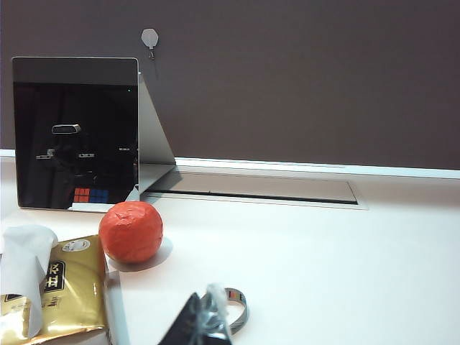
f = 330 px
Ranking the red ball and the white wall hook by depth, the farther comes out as the white wall hook.
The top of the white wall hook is 261 mm above the tabletop.
